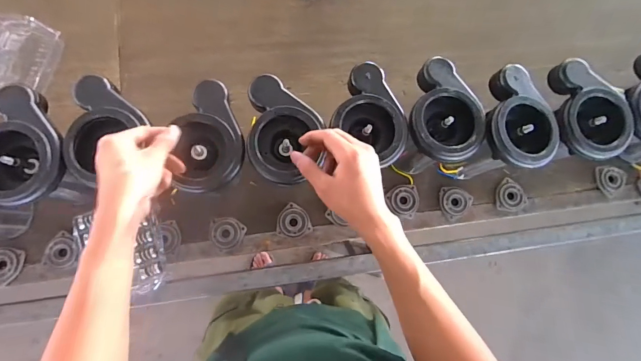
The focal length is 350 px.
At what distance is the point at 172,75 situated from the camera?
0.71m

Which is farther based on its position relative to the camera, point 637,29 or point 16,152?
point 637,29

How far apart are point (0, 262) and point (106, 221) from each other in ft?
1.47

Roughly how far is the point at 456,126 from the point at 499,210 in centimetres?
27.4

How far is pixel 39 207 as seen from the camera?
25.43 inches

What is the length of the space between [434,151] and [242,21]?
19.27 inches

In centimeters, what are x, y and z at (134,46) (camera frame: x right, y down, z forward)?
(-38.6, -27.8, 71.7)

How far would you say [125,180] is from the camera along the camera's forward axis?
0.37 meters

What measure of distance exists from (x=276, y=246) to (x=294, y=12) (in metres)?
0.50

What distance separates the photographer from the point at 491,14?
2.529 ft

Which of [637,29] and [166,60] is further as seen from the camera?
[637,29]

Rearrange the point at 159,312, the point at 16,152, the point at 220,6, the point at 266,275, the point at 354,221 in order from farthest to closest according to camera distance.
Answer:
the point at 159,312 > the point at 220,6 > the point at 266,275 > the point at 16,152 > the point at 354,221

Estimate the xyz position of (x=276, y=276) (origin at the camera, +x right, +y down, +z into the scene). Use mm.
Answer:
(-85, 183, 662)

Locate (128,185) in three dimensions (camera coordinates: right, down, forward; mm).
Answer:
(-207, 5, 372)

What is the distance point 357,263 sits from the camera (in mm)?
680

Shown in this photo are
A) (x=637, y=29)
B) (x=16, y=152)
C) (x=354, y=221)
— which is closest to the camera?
(x=354, y=221)

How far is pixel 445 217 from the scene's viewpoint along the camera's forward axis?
717mm

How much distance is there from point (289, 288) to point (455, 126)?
1.12 meters

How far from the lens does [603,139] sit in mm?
581

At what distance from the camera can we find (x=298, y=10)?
75.3cm

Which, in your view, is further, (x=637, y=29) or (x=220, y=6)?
(x=637, y=29)

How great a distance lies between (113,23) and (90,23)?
45 mm

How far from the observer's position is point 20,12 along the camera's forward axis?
70.2cm
